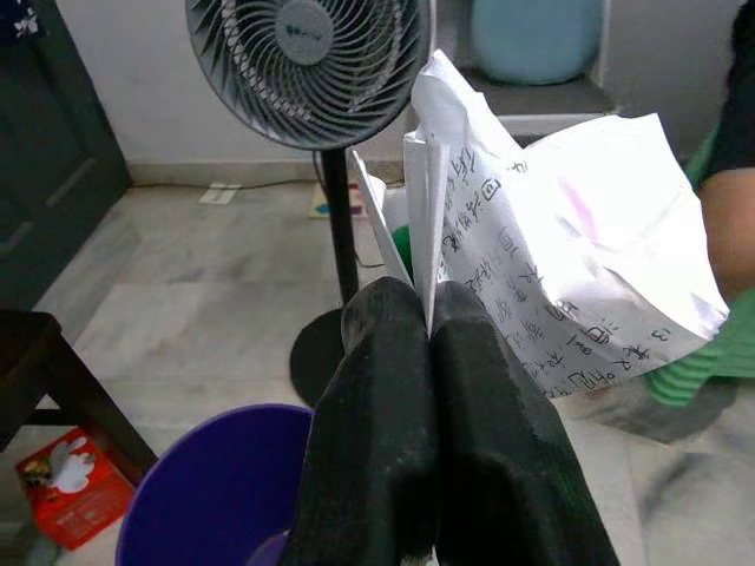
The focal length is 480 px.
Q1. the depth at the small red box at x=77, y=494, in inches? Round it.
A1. 29 in

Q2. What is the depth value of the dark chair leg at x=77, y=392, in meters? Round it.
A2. 0.63 m

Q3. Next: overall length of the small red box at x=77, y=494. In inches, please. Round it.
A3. 6 in

